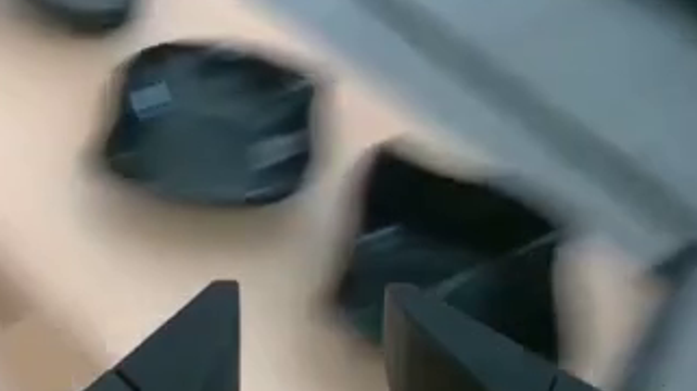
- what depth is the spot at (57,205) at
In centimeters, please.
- 26.9 centimeters
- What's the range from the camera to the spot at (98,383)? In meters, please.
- 0.069 meters
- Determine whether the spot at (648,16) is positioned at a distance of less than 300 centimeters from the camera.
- Yes
